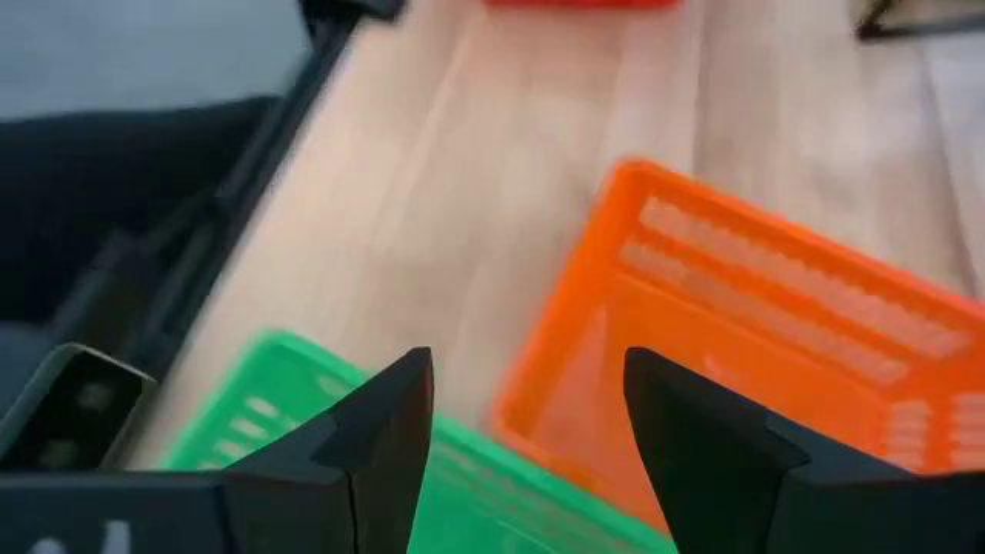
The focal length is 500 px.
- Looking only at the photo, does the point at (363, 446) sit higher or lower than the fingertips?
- lower
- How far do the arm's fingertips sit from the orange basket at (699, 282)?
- about 5.5 inches
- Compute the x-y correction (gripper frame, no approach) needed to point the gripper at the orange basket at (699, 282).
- 3.2 inches to the right, then 0.9 inches down
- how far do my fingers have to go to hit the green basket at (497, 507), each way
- 0.3 inches to the left, then 3.3 inches down, then 1.7 inches forward
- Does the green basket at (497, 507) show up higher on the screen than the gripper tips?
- no
